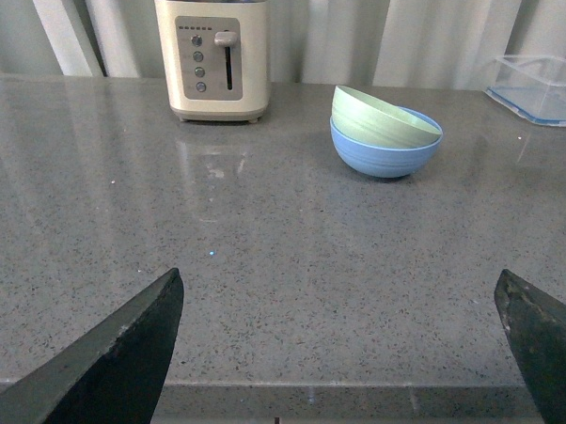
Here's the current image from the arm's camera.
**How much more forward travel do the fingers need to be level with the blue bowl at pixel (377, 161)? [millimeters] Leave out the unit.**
303

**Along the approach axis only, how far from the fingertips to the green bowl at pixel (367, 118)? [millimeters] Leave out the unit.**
311

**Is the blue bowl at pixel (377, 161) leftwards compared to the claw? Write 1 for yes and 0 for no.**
0

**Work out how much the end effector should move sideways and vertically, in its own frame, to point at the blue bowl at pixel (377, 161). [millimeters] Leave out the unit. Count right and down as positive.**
(76, 96)

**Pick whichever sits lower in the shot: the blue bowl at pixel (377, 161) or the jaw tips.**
the jaw tips

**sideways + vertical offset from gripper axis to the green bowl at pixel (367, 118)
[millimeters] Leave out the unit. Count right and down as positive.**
(62, 51)

